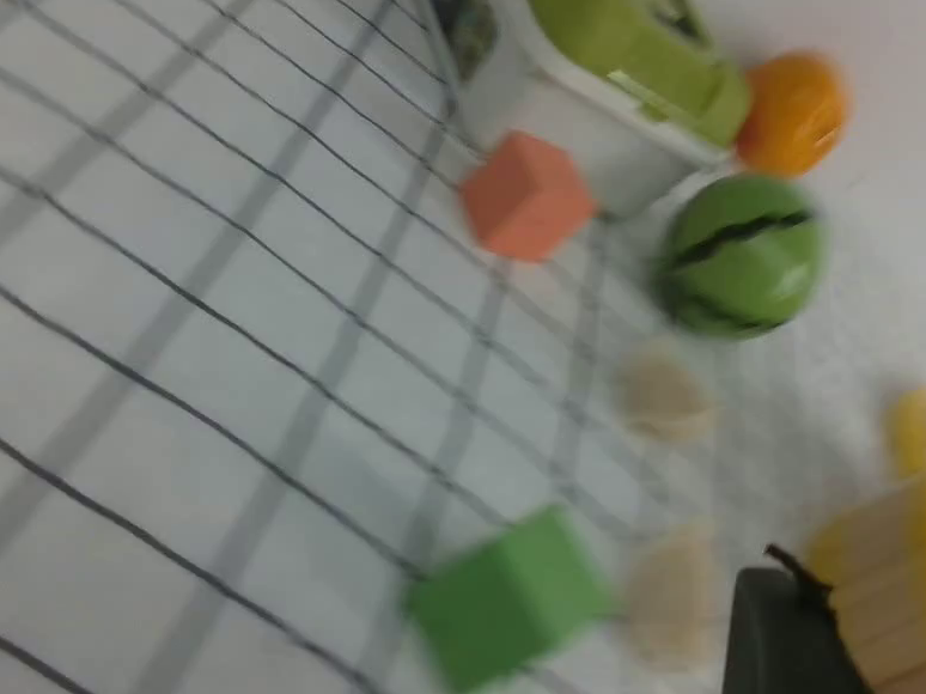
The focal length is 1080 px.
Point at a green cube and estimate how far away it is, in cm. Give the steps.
Pixel: (511, 598)
Edge pixels: (428, 645), (586, 558)
Size in the image = √((586 - 428)² + (645 - 558)²) = 180 px
Real size ≈ 4.7 cm
Depth = focal length × real size / size in the image = 1080 × 4.7 / 180 = 28.2 cm
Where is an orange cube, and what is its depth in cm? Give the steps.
Pixel: (528, 201)
Edge pixels: (484, 246), (567, 155)
Size in the image = √((567 - 484)² + (246 - 155)²) = 123 px
Real size ≈ 5.0 cm
Depth = focal length × real size / size in the image = 1080 × 5.0 / 123 = 43.9 cm
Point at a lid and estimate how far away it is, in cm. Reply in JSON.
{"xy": [613, 10], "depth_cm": 42.1}
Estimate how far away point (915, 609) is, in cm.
41.1
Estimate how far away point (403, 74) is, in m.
0.46
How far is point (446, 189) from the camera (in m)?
0.43
